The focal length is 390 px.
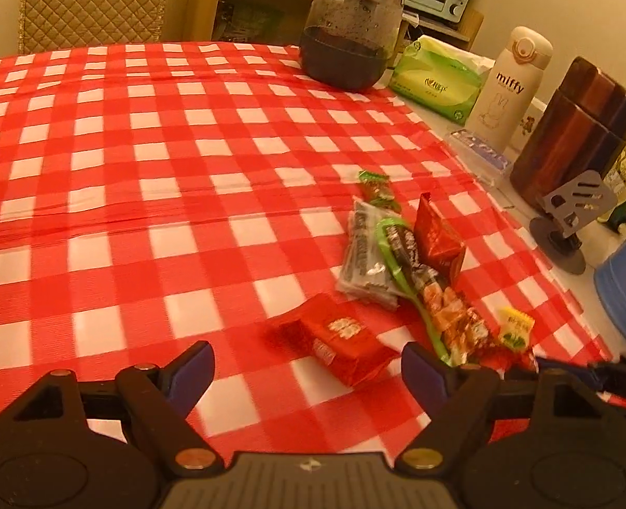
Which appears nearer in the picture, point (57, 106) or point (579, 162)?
point (57, 106)

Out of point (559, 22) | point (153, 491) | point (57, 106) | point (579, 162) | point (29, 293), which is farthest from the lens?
point (559, 22)

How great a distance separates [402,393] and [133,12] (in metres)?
1.12

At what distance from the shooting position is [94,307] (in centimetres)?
19.2

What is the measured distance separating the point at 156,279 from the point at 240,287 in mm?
52

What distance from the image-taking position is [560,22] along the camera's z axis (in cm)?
82.3

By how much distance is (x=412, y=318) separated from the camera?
0.828ft

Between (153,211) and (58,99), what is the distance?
0.709 ft

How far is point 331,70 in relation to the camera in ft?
1.56

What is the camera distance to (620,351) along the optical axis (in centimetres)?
29.5

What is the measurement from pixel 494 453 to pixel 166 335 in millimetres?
178

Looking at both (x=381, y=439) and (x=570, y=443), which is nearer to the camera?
(x=570, y=443)

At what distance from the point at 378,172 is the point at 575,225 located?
8.50 inches

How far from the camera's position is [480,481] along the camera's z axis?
51 millimetres

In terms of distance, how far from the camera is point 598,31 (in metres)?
0.72

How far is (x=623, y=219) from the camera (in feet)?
1.52

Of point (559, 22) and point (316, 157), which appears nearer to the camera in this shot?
point (316, 157)

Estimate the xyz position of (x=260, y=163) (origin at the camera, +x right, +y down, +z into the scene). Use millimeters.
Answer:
(-46, -78, 326)

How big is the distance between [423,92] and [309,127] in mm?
253

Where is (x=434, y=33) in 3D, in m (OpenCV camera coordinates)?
(0.443, -0.798, 1.188)

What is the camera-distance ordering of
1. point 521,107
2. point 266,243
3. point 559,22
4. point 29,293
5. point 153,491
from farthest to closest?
point 559,22 > point 521,107 > point 266,243 > point 29,293 > point 153,491

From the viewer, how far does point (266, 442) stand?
6.79 inches

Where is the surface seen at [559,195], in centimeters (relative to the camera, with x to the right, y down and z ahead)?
(27.2, -6.5, 36.0)
